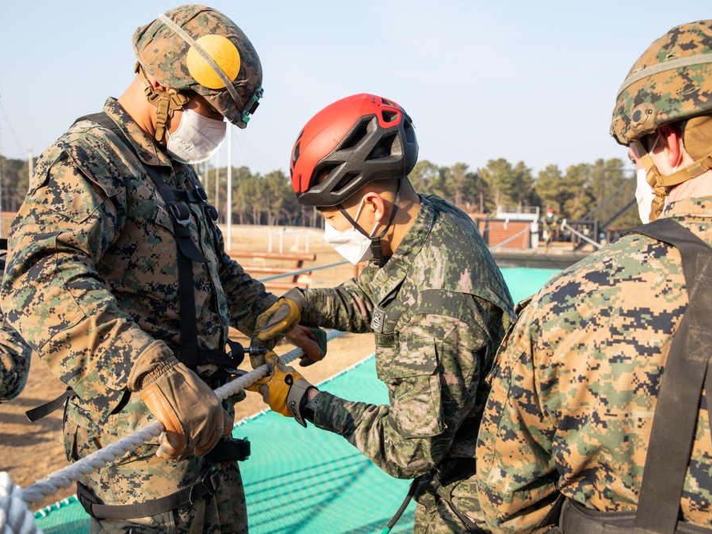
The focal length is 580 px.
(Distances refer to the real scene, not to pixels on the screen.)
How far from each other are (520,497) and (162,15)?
2.45m

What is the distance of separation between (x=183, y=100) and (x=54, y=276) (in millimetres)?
1027

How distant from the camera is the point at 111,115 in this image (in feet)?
8.69

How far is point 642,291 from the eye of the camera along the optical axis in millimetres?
1398

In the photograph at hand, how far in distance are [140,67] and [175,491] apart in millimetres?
1868

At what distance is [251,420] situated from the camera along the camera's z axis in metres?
6.31

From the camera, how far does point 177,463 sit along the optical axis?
7.82ft

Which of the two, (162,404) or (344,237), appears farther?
(344,237)

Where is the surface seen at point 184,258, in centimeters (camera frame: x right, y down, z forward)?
(-74, -4, 252)

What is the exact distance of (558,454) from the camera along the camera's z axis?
5.06 ft

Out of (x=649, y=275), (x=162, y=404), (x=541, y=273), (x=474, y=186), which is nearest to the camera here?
(x=649, y=275)

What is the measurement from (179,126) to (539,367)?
75.9 inches

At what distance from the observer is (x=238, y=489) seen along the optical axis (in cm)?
281

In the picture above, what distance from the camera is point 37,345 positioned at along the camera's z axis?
2.02 metres

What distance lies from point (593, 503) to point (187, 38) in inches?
91.4

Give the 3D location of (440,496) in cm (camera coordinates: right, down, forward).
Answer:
(35, 95, 240)

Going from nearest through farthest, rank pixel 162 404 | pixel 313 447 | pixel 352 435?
pixel 162 404 → pixel 352 435 → pixel 313 447

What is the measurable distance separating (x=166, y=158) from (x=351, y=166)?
98 centimetres

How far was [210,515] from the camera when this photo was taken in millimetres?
2595

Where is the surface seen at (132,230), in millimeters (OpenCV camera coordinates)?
(-914, -151, 2387)

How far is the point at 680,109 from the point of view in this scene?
4.81ft

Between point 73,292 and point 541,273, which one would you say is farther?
point 541,273

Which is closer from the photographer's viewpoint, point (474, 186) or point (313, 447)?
point (313, 447)
